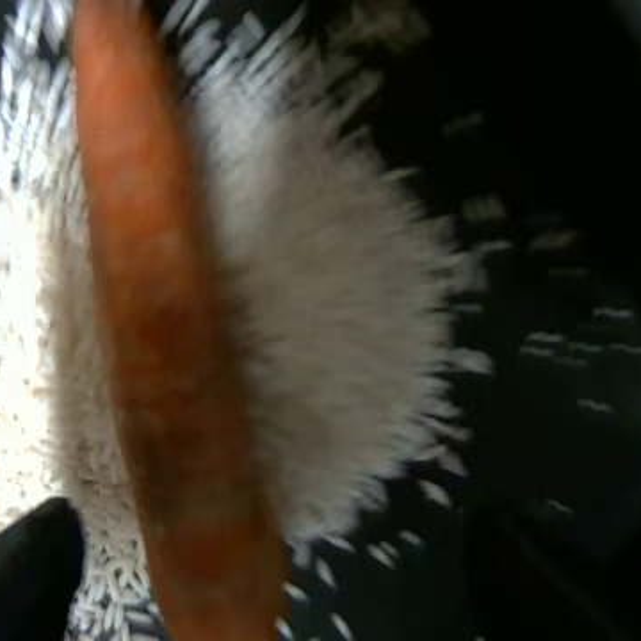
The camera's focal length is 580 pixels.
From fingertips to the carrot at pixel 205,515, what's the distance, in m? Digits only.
0.011
